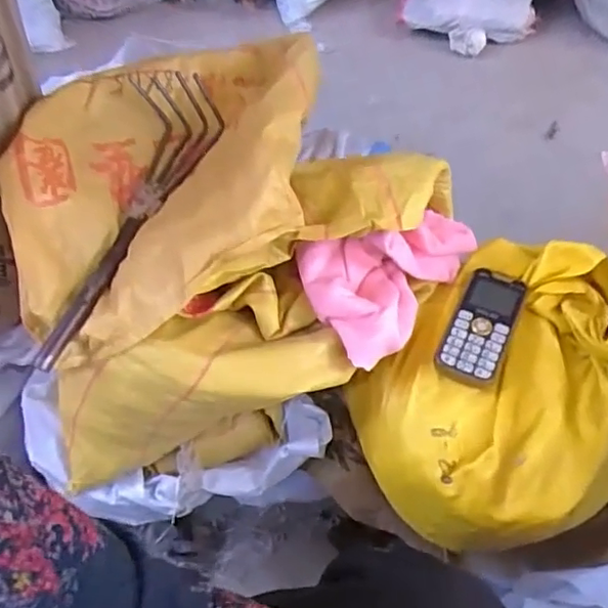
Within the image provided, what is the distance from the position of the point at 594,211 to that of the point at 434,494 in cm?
124.7

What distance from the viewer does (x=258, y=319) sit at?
1.888 ft

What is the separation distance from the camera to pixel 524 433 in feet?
1.801

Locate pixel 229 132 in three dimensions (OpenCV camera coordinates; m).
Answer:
(-0.071, -0.163, 0.581)

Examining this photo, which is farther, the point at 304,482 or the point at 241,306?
the point at 304,482

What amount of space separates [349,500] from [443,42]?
149.1cm

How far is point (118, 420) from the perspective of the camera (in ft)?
1.905

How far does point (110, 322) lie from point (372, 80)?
1379 mm

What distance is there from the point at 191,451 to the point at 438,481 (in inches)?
10.33

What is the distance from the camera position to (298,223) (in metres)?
0.523

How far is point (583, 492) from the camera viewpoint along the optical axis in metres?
0.514

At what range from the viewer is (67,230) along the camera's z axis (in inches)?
22.10

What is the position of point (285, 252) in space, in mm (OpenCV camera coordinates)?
(-18, -50, 586)

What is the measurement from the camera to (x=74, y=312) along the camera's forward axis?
544mm

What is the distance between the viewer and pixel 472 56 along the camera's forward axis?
174.3cm

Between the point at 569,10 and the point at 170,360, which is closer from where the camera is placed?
the point at 170,360

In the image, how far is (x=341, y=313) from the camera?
0.559 m

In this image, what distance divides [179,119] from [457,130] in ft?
3.946

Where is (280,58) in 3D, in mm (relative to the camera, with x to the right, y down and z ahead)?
(-24, -259, 643)

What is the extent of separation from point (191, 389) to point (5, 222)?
22.2cm

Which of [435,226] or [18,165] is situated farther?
[435,226]

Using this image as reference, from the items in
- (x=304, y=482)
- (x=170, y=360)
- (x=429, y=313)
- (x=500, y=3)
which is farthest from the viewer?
(x=500, y=3)

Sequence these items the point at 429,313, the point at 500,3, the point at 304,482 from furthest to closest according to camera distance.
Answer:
the point at 500,3 → the point at 304,482 → the point at 429,313
